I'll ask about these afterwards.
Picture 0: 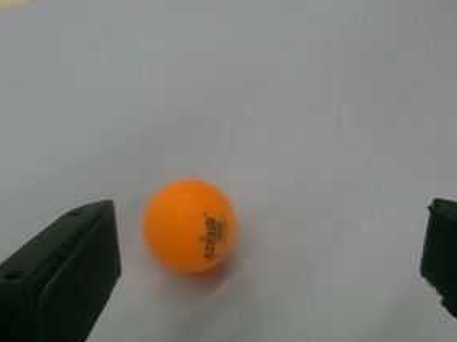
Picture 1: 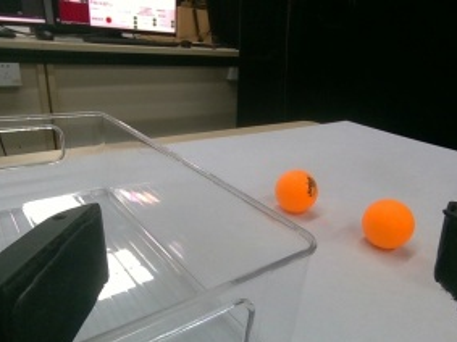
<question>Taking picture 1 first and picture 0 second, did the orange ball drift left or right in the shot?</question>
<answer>left</answer>
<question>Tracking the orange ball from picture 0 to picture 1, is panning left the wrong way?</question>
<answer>yes</answer>
